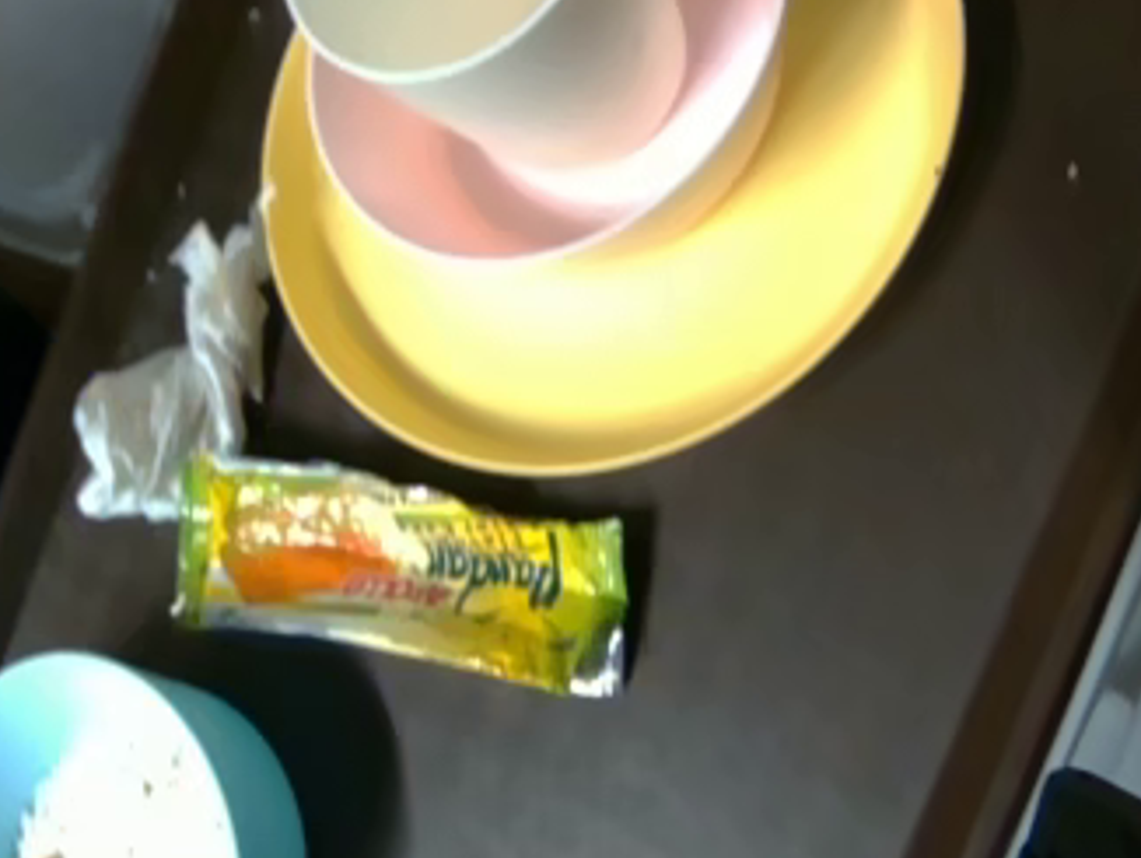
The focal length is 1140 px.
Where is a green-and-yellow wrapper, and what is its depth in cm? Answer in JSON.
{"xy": [330, 555], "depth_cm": 31.3}
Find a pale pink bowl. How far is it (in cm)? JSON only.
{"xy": [470, 208], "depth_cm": 29.2}
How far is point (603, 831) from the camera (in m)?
0.276
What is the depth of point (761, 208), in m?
0.274
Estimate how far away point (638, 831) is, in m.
0.272
